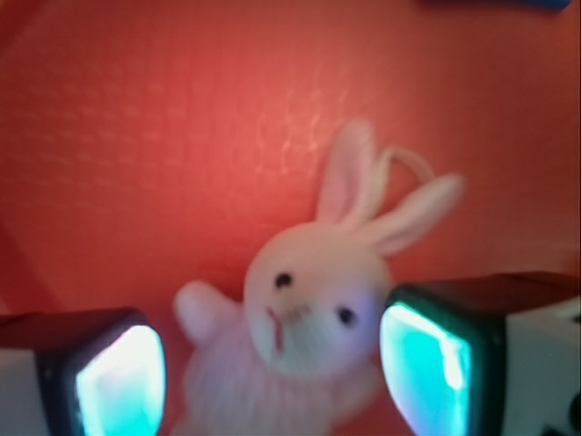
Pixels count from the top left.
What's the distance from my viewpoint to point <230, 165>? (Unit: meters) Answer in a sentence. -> Point <230, 165> sits 0.101 m from the camera.
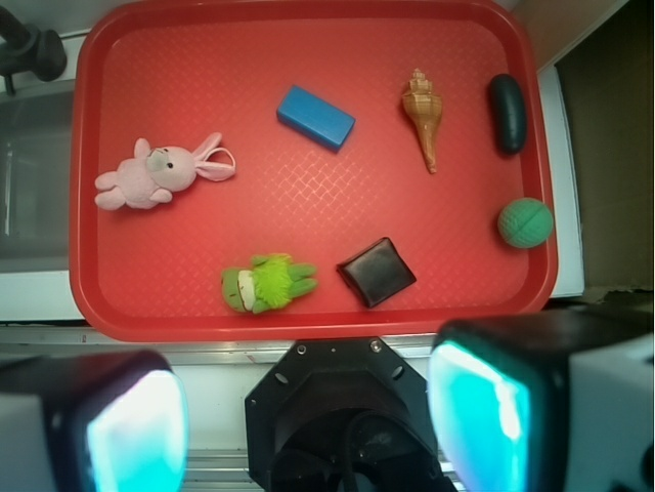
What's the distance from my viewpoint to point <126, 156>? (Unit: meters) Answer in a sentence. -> Point <126, 156> sits 0.291 m from the camera.
